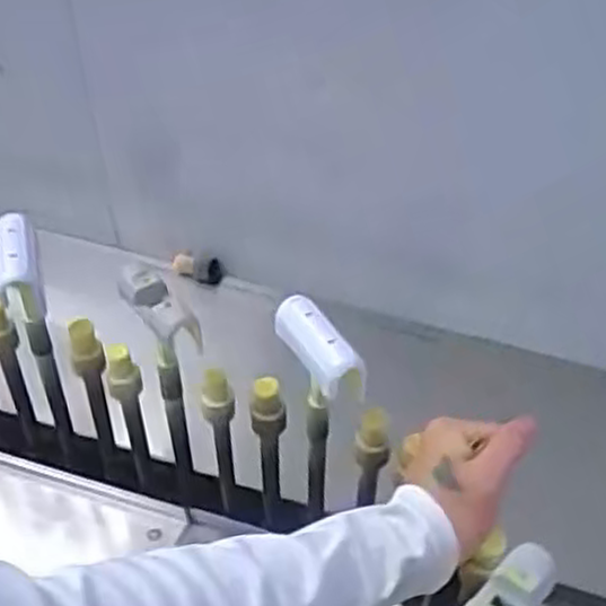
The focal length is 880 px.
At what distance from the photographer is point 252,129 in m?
0.714

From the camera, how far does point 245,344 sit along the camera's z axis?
1062mm

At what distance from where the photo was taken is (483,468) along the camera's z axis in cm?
51.1

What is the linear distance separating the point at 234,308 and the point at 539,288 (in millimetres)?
354

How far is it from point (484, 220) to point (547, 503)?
25.5cm

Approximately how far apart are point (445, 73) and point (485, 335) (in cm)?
44.8

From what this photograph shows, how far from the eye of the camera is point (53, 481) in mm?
777

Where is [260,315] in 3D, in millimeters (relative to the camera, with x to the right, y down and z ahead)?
(-49, 14, 1013)

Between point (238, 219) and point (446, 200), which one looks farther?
point (238, 219)

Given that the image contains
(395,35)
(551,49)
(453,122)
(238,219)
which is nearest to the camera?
(395,35)

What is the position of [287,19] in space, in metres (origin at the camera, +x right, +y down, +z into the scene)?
(-0.009, -0.155, 0.496)

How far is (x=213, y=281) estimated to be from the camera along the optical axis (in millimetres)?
989

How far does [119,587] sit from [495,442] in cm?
22.9

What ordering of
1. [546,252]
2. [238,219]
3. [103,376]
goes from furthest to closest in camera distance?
[238,219] > [546,252] > [103,376]

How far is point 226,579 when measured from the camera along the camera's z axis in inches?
18.17

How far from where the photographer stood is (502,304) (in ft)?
2.894

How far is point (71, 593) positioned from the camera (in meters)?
0.416

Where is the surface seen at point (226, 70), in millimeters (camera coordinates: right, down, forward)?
(-54, -163, 632)

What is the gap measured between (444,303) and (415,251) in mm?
93

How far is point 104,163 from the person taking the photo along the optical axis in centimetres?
88.9

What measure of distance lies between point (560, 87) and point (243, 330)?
21.76 inches

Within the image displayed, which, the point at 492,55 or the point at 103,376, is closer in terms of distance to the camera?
the point at 492,55

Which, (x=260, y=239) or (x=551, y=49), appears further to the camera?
(x=260, y=239)
